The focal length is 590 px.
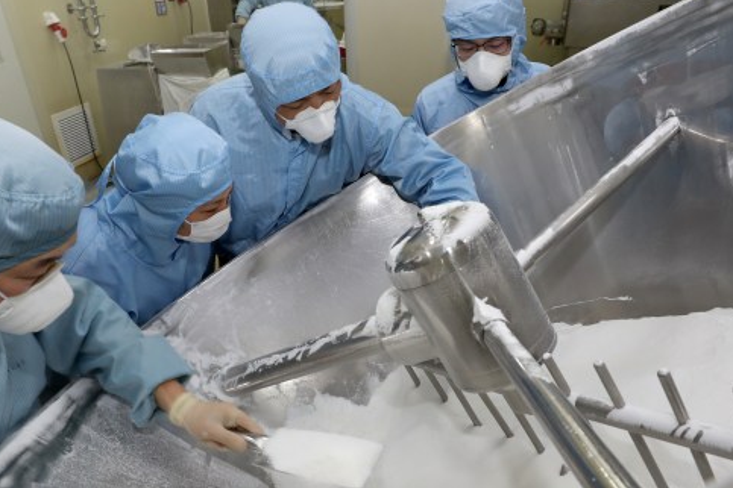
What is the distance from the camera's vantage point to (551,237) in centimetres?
90

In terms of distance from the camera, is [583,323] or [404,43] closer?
[583,323]

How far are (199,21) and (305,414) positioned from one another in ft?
11.8

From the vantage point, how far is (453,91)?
1680mm

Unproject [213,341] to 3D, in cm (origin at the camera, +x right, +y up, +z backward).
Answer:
(-23, -15, -88)

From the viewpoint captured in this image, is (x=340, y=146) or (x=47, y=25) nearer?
(x=340, y=146)

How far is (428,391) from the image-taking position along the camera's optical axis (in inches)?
37.1

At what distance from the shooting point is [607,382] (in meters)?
0.71

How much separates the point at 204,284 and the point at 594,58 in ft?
2.69

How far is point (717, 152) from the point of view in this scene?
1.08 m

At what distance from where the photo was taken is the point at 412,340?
635mm

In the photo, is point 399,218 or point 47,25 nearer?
point 399,218

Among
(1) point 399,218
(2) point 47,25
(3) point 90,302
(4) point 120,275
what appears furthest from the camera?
(2) point 47,25

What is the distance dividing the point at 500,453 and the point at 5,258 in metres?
0.66

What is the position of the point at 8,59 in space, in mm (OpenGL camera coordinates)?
(-1566, 796, -2631)

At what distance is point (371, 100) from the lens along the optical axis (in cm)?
125

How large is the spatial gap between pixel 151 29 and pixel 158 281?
293cm

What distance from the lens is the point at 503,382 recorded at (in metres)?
0.59

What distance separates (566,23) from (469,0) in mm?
1621

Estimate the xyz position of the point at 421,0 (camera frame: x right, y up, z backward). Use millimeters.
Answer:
(176, 788, -2010)

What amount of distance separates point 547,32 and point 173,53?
1850 mm

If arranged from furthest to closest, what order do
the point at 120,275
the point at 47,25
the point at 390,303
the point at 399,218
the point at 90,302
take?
the point at 47,25 > the point at 399,218 > the point at 120,275 > the point at 90,302 > the point at 390,303

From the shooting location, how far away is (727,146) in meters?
1.07
